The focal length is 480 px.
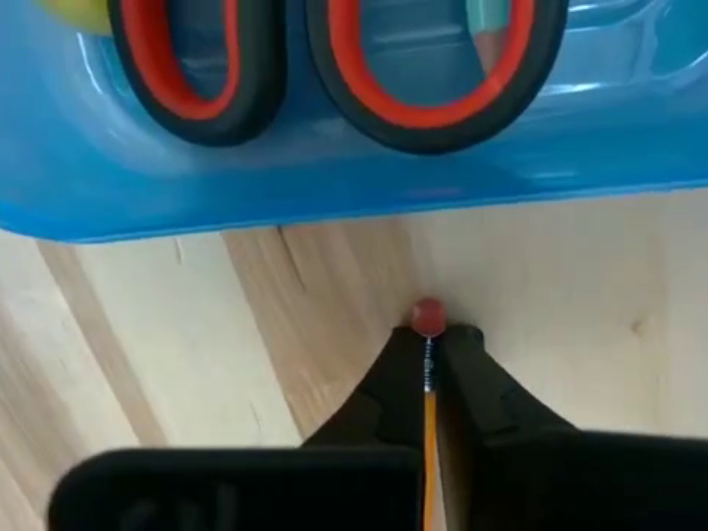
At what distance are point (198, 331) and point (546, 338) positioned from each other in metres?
0.066

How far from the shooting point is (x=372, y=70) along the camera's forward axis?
0.079 metres

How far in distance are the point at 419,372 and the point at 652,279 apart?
4.5 cm

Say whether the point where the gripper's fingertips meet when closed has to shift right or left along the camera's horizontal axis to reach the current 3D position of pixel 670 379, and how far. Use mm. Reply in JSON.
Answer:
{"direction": "right", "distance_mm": 48}

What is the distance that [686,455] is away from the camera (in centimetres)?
3.3

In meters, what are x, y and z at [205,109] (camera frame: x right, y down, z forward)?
(-0.023, -0.025, 0.076)

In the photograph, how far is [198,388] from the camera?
0.096 meters

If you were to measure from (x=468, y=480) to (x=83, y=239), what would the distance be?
7.7 cm

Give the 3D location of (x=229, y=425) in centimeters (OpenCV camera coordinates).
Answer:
(-2.6, 3.4, 10.0)

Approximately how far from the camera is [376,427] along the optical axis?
0.202 ft

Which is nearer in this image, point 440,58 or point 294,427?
point 440,58

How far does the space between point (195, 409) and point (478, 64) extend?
0.085 meters

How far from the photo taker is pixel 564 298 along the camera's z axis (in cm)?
8.5

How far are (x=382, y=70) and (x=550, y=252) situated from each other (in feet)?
0.139

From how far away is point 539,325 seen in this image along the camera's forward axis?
0.087m

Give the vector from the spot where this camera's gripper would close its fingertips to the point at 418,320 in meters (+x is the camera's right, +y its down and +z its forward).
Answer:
(-0.001, -0.008, -0.018)

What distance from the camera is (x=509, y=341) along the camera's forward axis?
3.50 inches

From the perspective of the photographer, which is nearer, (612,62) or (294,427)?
(612,62)

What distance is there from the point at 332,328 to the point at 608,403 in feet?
0.187

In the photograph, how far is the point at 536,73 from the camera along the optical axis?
0.066m

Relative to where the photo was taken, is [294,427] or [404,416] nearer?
[404,416]

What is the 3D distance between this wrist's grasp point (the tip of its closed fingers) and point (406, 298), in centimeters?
2.5

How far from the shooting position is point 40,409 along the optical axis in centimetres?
10.1

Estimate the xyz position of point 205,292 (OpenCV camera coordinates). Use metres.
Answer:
(-0.027, 0.005, 0.089)
